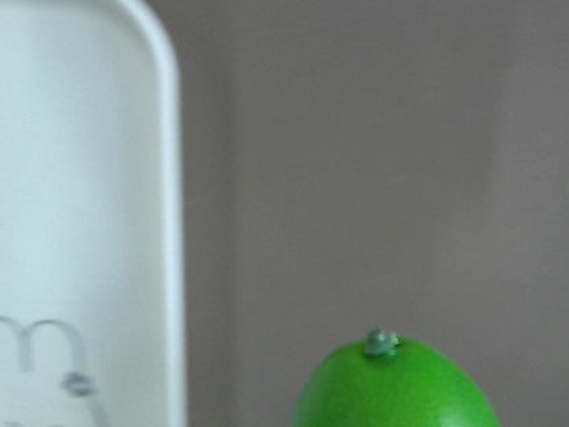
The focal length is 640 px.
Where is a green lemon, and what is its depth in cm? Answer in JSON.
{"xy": [387, 409], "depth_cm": 13.3}
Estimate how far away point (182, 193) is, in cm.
21.4
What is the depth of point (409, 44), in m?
0.200
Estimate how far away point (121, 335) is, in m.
0.224
